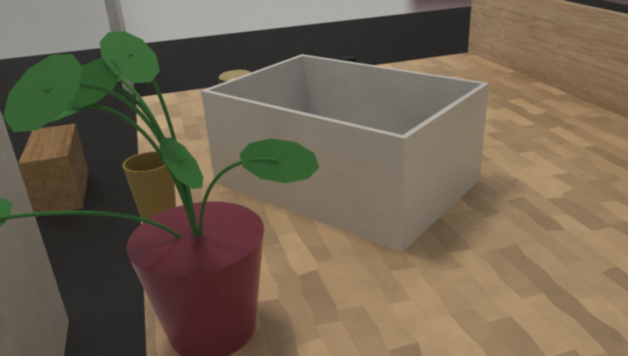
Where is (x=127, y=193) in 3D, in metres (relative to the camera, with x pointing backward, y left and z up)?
(-2.401, 0.813, -0.070)

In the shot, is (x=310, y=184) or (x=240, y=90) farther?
(x=240, y=90)

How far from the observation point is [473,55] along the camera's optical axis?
164.4 cm

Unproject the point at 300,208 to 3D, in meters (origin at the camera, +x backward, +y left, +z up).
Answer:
(-0.857, 0.021, -0.047)

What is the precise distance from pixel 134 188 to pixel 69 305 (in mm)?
1134

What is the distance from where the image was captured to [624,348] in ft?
1.909

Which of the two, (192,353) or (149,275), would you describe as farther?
(192,353)

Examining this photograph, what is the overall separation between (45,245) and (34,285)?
738 mm

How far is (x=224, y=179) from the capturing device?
0.954 metres

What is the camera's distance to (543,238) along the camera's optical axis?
77.2 cm

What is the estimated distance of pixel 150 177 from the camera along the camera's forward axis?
0.789 metres

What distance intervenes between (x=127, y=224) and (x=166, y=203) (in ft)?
4.754

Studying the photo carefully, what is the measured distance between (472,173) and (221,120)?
420 millimetres

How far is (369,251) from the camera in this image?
766 mm

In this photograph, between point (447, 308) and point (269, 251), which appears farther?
point (269, 251)

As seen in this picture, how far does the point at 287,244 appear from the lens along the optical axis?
791 mm

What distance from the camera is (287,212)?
0.871 metres
